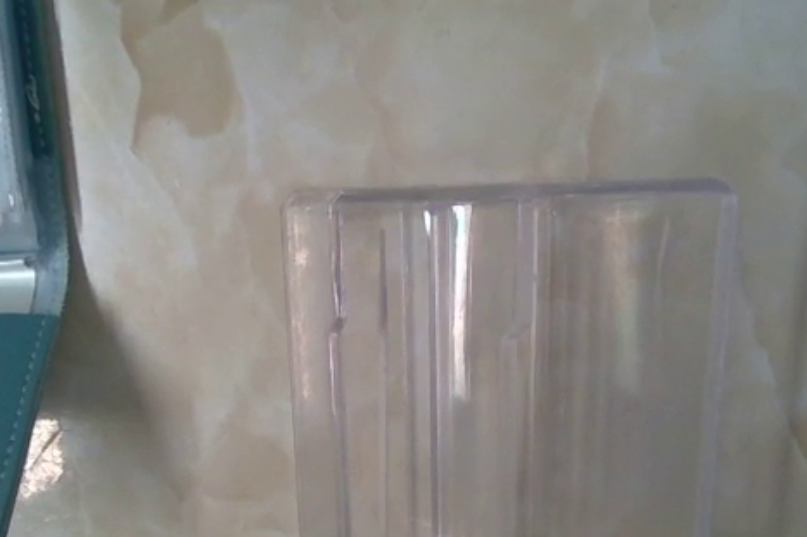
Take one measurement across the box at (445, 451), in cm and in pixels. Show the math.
True span ≈ 11.3 cm
Edges: (296, 451), (718, 451)
Apparent span = 718 - 296 = 422 px
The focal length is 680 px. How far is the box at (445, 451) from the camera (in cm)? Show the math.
Depth = focal length · true span / apparent span = 680 · 11.3 / 422 = 18.2 cm
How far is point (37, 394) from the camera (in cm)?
16.0
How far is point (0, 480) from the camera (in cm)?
14.6
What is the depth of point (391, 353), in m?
0.18
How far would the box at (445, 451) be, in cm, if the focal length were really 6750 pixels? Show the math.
Depth = focal length · true span / apparent span = 6750 · 11.3 / 422 = 180.7 cm
